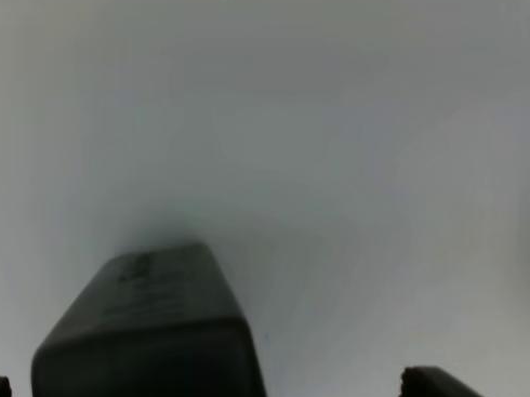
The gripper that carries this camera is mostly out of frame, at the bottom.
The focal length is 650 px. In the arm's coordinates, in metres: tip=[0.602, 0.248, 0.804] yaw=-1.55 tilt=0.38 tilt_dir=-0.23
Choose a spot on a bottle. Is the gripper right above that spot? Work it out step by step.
Bottle: at (153, 370)
Where the gripper would land: (207, 392)
Error right in the picture ≈ -0.012 m
Error up in the picture ≈ 0.010 m
Picture right, in the arm's axes = (cos(yaw), sin(yaw)) = (cos(-1.55), sin(-1.55)) = (0.021, -1.000)
Picture up, in the arm's axes = (-sin(yaw), cos(yaw)) = (1.000, 0.021)
Move = error right * picture right + error up * picture up = -0.012 * (0.021, -1.000) + 0.010 * (1.000, 0.021) = (0.010, 0.012) m
Goal = tip + move = (0.602, 0.248) + (0.010, 0.012) = (0.612, 0.260) m
Distance to move = sqrt(0.010^2 + 0.012^2) = 0.016 m
Lined up (within 0.02 m)? 0.016 < 0.02, so yes
